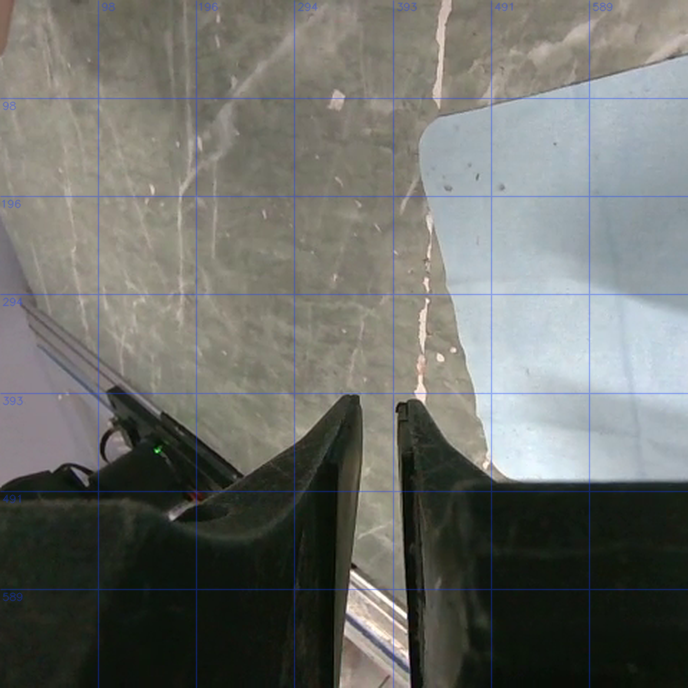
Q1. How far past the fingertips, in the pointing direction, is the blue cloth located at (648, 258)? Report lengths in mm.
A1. 32 millimeters more.

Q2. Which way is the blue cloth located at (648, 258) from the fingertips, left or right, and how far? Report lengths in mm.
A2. Should be 70 millimeters to the right.

